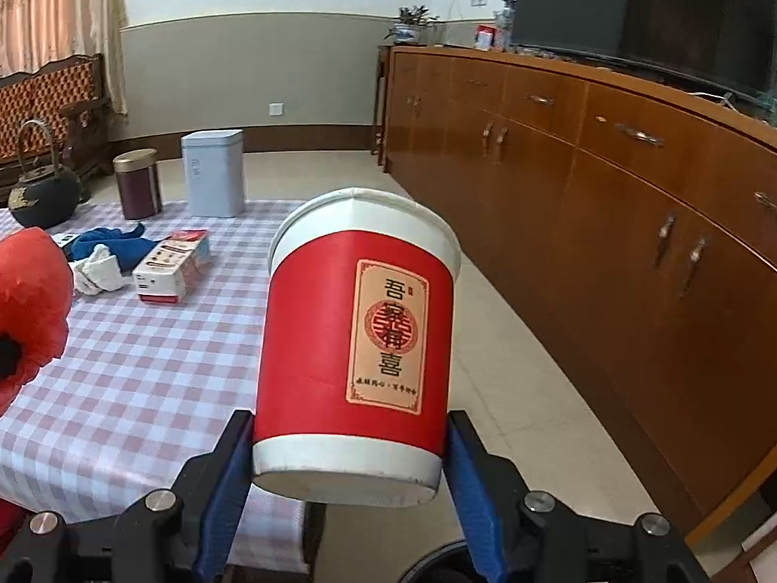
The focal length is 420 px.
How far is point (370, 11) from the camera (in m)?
2.185
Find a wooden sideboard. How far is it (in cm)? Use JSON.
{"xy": [694, 264], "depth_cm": 55.5}
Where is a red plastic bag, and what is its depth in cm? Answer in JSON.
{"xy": [13, 289], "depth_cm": 13.2}
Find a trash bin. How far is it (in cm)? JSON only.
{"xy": [442, 579], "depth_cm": 43.9}
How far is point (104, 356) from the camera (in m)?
0.329
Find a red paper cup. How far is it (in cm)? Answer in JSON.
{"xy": [351, 393], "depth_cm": 9.1}
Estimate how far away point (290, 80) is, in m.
2.379
